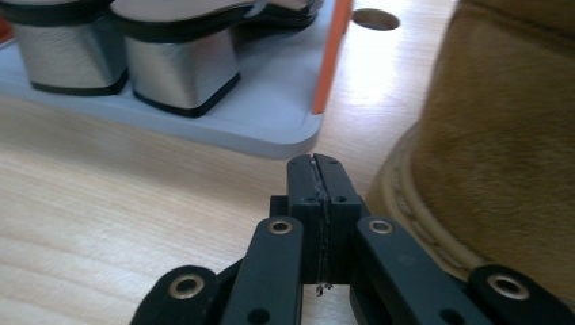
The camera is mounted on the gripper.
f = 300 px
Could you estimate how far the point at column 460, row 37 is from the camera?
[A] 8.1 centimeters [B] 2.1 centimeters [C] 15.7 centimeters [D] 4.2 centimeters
[A] 8.1 centimeters

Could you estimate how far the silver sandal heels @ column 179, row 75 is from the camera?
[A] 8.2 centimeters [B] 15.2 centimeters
[B] 15.2 centimeters

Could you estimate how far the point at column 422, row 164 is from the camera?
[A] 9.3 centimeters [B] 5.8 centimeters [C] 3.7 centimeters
[A] 9.3 centimeters

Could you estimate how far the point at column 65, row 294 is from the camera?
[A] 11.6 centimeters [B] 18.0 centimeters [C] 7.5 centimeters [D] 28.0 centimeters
[A] 11.6 centimeters

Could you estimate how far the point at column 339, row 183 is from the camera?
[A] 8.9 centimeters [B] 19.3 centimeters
[A] 8.9 centimeters

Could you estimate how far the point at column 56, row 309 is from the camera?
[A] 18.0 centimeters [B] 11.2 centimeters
[B] 11.2 centimeters

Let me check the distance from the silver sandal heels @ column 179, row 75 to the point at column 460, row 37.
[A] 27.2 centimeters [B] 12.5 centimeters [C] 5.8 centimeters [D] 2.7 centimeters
[B] 12.5 centimeters

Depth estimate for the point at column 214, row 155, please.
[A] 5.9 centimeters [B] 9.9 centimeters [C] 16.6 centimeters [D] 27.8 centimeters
[C] 16.6 centimeters

